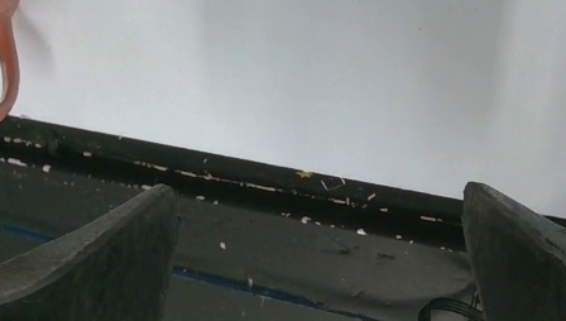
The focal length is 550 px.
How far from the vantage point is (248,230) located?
0.329m

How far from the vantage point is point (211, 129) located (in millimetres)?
309

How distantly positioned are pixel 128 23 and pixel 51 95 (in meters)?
0.080

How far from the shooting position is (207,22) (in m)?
0.279

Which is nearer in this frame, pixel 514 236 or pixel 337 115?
pixel 514 236

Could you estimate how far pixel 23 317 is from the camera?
0.077m

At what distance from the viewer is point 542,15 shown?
0.717 ft

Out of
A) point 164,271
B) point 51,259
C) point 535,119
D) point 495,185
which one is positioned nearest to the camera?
point 51,259

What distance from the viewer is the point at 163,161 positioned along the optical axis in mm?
342

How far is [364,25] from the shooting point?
0.819 ft

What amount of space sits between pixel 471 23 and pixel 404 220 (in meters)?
0.116

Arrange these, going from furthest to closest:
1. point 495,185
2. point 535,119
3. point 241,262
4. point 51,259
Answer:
1. point 241,262
2. point 495,185
3. point 535,119
4. point 51,259

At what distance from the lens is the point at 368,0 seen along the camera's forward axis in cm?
24.3

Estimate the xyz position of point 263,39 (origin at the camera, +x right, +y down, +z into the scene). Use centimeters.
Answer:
(-0.9, -6.1, 27.2)

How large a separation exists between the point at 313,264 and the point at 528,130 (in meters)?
0.144

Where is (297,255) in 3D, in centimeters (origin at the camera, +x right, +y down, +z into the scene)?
(0.9, 5.6, 32.4)

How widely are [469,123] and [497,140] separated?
16 mm

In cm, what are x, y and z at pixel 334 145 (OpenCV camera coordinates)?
(2.7, -0.8, 28.5)

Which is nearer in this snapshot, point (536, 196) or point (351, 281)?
point (536, 196)

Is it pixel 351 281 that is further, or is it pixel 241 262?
pixel 241 262

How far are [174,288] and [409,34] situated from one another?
23.1cm

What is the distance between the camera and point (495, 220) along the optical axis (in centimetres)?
12.1

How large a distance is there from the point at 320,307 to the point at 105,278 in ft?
0.806
